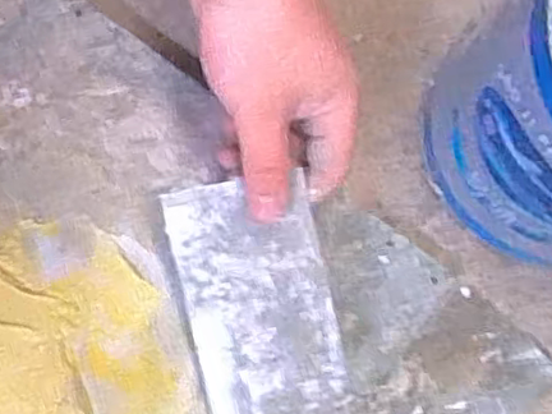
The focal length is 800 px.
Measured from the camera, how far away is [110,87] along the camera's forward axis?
0.48 meters

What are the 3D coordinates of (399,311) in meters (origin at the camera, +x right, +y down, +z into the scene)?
(0.066, 0.059, 0.473)

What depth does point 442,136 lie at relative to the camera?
46.8 centimetres

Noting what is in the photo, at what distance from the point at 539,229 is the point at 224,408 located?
186 mm

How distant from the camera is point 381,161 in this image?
0.50m

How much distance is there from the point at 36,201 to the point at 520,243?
0.892 feet

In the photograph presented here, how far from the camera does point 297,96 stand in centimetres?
38.9

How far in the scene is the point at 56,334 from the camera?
1.430ft

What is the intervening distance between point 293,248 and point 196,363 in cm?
8.5

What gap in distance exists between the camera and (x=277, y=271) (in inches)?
16.52

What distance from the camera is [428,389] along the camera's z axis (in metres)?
0.47

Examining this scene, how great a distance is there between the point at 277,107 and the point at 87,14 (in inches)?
6.64

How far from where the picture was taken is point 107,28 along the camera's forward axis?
0.49m

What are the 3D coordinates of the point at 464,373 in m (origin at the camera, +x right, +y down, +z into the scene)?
(0.102, 0.094, 0.479)

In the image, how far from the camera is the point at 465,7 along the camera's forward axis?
20.86 inches

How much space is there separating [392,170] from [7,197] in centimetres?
23.2

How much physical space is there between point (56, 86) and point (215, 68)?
134mm

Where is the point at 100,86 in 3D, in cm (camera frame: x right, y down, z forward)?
(-10.8, -7.4, 47.8)
